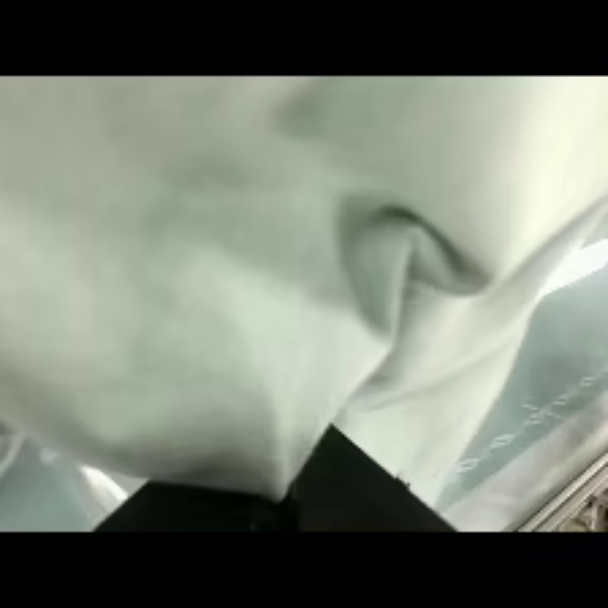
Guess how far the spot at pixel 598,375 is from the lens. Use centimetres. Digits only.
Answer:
43.9
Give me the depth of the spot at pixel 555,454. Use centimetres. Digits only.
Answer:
42.5
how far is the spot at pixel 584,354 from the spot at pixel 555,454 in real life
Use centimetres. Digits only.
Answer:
6.8
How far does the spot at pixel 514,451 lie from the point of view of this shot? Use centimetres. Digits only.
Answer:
38.7
